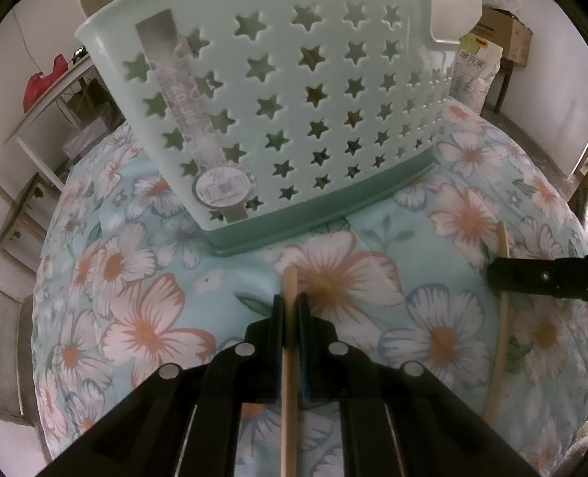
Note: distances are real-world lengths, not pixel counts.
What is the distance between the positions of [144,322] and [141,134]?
101mm

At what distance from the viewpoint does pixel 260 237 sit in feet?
0.452

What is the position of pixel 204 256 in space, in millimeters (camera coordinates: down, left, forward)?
(11, 54, 139)

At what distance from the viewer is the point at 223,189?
0.356 feet

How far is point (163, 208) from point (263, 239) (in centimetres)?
8.7

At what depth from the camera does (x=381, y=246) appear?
0.129 m

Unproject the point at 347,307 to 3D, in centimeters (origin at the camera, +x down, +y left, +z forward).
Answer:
(3.4, -2.6, 11.4)

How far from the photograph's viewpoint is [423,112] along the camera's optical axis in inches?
4.42

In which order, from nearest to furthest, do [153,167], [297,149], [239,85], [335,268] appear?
1. [239,85]
2. [297,149]
3. [335,268]
4. [153,167]

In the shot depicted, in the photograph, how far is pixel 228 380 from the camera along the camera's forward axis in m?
0.061

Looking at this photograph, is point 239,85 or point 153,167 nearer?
point 239,85

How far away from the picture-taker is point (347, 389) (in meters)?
0.059

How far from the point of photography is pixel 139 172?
0.189m

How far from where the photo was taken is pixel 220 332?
11.1cm

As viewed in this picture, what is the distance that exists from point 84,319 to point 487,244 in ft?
0.902

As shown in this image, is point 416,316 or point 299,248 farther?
point 299,248

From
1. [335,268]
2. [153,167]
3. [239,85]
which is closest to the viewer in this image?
[239,85]

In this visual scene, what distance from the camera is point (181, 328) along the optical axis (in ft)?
0.369

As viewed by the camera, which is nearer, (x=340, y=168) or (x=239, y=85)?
(x=239, y=85)

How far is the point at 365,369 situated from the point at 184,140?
104mm

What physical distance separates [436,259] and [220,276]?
0.403ft

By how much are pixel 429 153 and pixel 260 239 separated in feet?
0.443

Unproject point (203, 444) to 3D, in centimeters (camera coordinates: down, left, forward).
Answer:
(4.9, 2.1, 3.9)
